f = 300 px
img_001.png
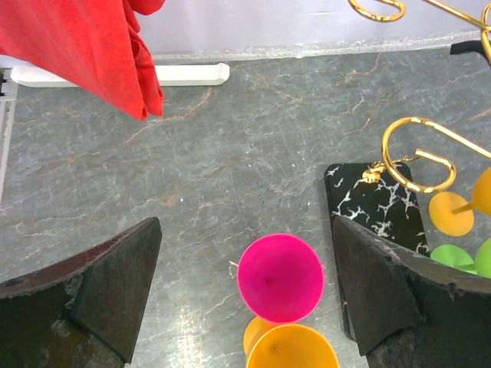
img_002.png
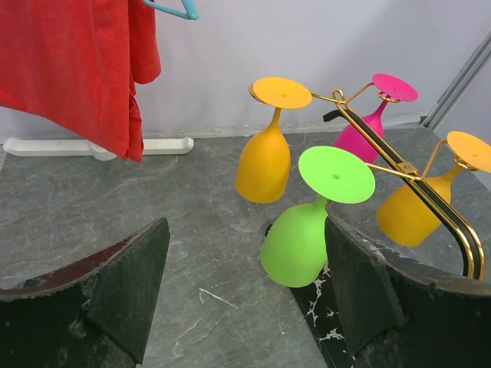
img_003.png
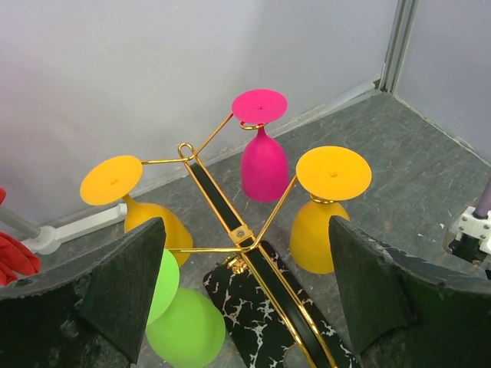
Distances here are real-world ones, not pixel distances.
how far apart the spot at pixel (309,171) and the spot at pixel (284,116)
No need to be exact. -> That's roughly 469 millimetres.
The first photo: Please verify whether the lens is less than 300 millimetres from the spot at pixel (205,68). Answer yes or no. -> No
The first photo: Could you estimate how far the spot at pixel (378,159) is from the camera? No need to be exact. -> It's roughly 510 millimetres from the lens.
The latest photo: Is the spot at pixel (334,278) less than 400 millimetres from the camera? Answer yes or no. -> No
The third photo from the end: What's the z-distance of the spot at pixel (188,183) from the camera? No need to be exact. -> Depth: 482 millimetres.
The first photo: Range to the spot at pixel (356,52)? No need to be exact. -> Close to 582 millimetres.
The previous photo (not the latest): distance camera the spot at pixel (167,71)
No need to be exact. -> I'd say 589 millimetres.
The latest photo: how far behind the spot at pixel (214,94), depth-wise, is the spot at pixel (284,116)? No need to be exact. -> Just about 133 millimetres.
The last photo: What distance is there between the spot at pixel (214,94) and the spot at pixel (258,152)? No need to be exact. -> 236 millimetres or so.
